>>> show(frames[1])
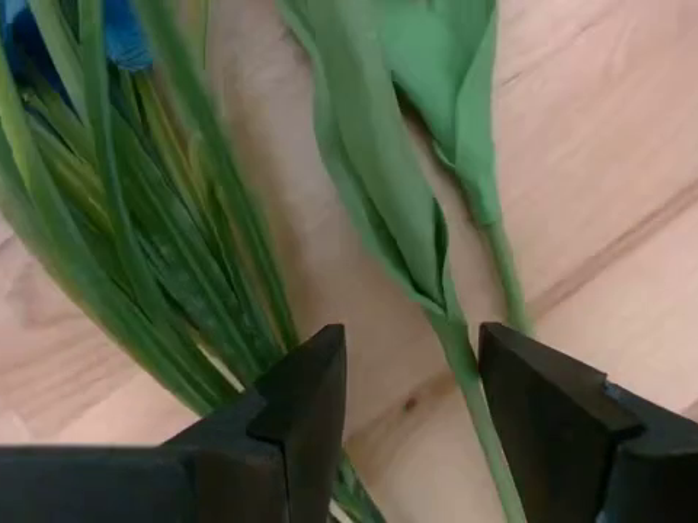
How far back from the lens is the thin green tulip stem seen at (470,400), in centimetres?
11.9 centimeters
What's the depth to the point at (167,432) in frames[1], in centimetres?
12.4 centimeters
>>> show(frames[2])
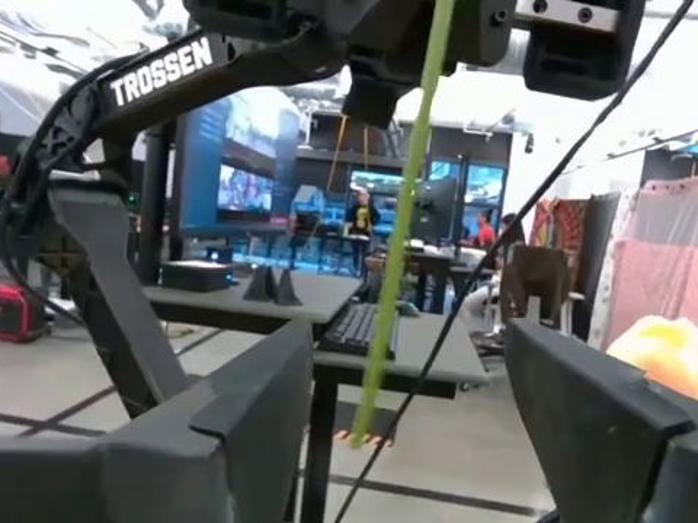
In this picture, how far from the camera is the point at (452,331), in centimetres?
123.5 centimeters
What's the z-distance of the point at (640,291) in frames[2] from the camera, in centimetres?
349.9 centimeters
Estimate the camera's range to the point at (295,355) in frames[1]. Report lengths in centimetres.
8.5 centimeters
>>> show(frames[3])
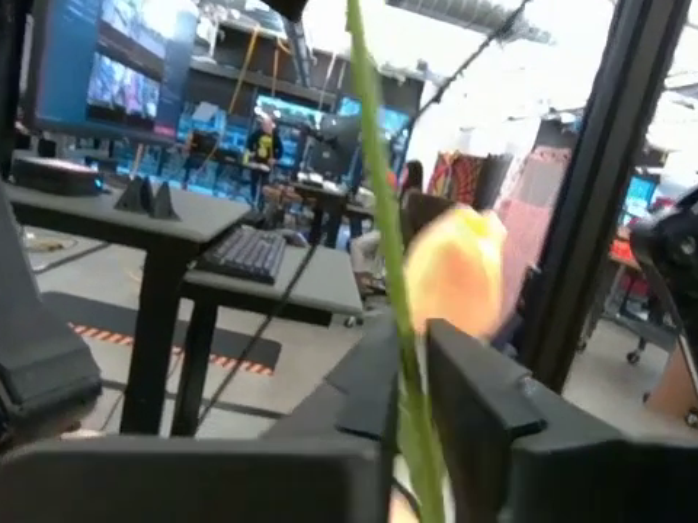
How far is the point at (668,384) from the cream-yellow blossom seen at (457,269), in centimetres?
388.1 centimeters
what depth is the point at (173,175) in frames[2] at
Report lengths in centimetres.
90.5 centimeters
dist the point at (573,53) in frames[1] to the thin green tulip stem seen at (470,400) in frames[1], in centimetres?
9.0 centimeters
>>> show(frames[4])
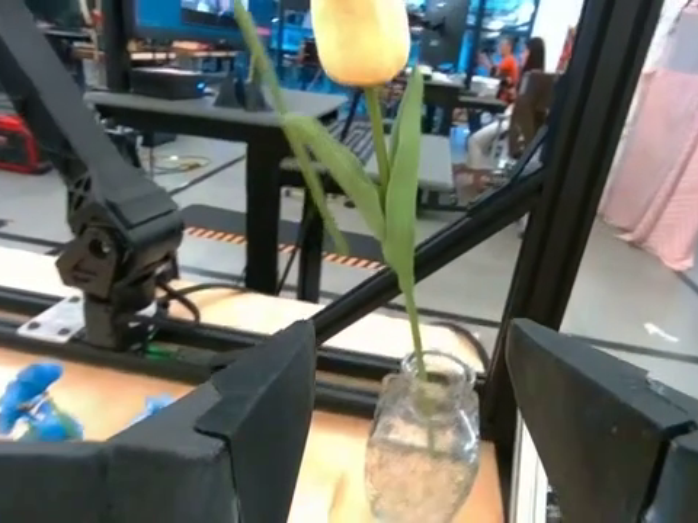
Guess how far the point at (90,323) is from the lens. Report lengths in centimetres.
42.6 centimeters
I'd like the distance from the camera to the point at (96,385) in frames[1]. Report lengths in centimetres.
12.4 centimeters
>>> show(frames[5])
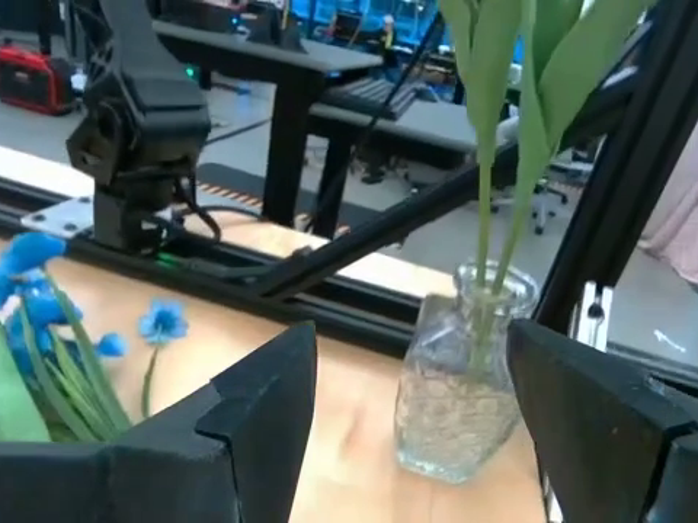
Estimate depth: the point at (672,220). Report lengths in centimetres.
326.0 centimeters
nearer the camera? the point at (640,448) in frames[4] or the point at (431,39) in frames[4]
the point at (640,448) in frames[4]
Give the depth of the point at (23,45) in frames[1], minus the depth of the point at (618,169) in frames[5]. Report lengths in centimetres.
-18.6 centimeters
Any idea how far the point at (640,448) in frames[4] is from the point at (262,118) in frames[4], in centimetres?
96.4 centimeters
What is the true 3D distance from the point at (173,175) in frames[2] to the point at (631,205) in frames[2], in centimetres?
384.6 centimeters
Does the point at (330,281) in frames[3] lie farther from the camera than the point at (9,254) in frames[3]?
yep
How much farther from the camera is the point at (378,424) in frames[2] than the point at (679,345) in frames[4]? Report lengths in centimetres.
44.4 centimeters
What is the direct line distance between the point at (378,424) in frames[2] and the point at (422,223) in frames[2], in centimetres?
149.8 centimeters
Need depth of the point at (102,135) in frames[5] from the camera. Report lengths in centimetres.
34.9 centimeters
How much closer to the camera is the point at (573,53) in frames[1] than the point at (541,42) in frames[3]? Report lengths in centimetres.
420.8 centimeters
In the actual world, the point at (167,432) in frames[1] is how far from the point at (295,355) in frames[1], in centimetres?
6.1 centimeters
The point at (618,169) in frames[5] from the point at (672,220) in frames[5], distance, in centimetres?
367.6 centimeters
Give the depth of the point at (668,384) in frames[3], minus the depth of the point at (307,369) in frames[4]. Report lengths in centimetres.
311.2 centimeters
